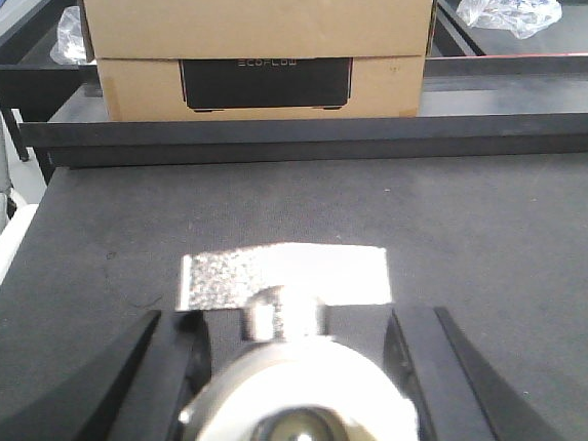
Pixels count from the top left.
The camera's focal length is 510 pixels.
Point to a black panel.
[267, 84]
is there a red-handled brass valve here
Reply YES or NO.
NO
